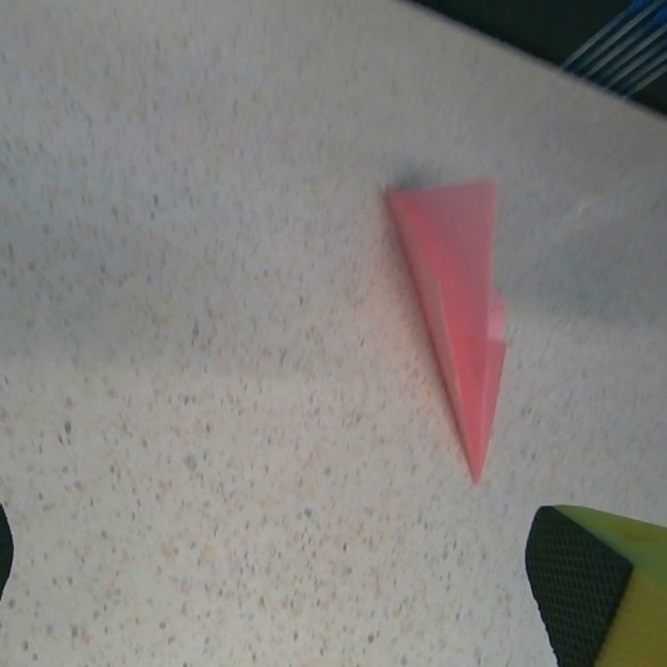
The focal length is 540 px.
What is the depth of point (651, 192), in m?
0.584
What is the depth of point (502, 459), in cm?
37.1
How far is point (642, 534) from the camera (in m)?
0.076
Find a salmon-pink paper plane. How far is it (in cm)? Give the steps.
Pixel: (446, 223)
Endpoints: (440, 188), (469, 469)
Apparent size = sqrt((469 - 440)^2 + (469 - 188)^2) = 282 px
Physical size ≈ 19.1 cm
Distance from the camera = focal length * physical size / apparent size = 540 * 19.1 / 282 = 36.6 cm
